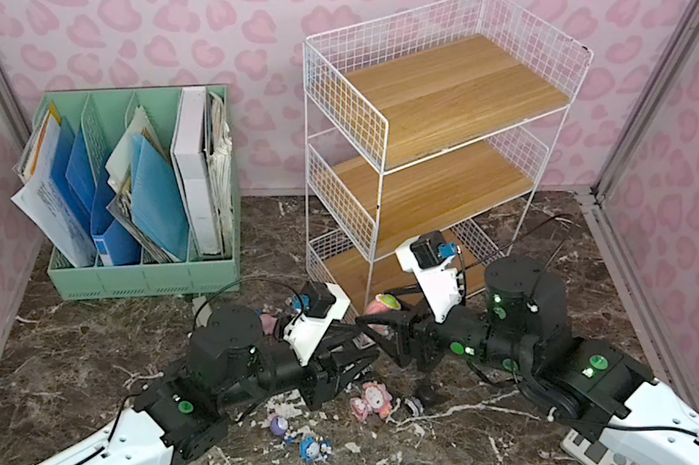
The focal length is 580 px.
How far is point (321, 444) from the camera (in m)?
0.871
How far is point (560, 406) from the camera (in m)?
0.516
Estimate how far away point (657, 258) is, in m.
1.105
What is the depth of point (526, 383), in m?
0.547
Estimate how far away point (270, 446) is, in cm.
89.0
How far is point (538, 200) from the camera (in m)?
1.222
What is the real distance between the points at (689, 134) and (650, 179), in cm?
13.6
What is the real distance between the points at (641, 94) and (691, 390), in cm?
54.5
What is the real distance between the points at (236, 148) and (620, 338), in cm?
80.1
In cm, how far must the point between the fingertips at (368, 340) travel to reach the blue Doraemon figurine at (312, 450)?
24.7
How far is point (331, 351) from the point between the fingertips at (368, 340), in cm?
8.2
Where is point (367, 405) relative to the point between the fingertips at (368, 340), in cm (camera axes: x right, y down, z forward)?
2.1, 13.3, 18.5
